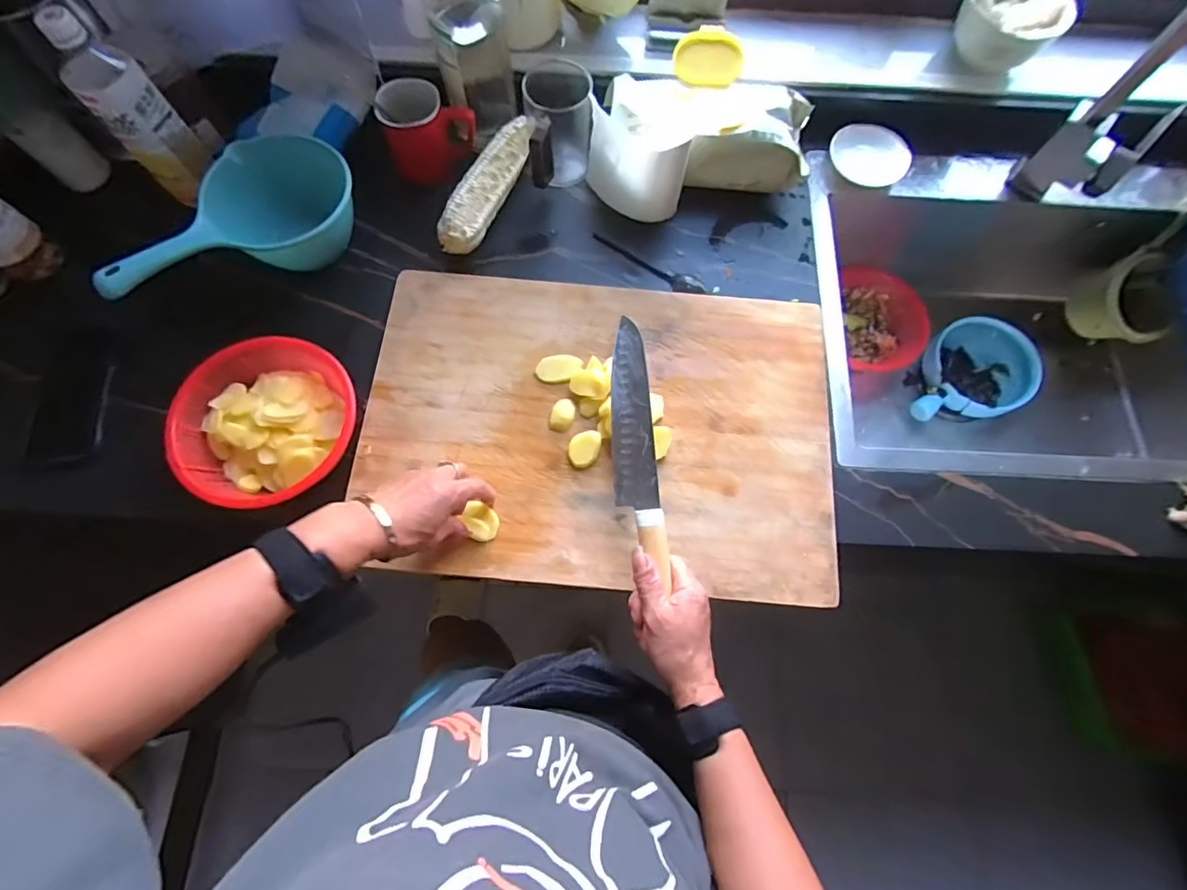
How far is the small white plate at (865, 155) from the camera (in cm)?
68.9
